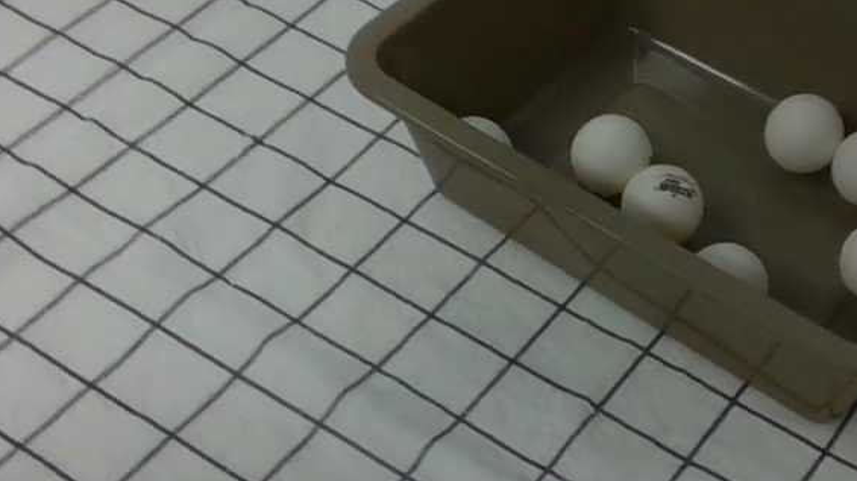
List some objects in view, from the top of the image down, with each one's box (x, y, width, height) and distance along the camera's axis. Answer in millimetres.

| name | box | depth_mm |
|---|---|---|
| white ball | [764, 94, 81, 80] | 702 |
| white ball | [570, 114, 82, 82] | 697 |
| white ball | [620, 164, 84, 79] | 672 |
| white ball | [696, 243, 73, 50] | 646 |

